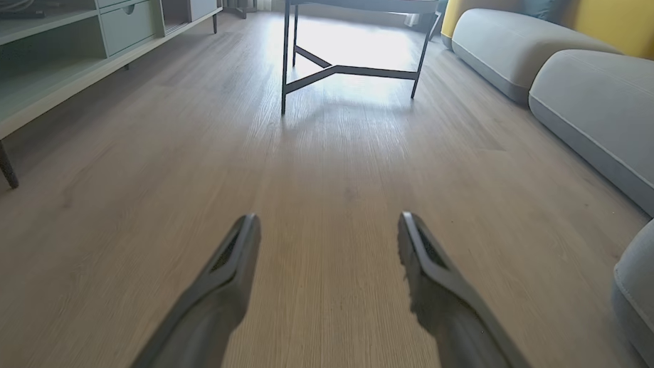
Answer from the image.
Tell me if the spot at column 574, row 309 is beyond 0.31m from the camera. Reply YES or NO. YES.
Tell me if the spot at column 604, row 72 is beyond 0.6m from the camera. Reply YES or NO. YES.
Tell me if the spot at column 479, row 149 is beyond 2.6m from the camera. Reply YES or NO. NO.
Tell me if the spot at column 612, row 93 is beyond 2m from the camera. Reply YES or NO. NO.
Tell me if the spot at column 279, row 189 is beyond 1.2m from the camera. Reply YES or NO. NO.
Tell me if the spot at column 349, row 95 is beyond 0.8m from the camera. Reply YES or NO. YES.
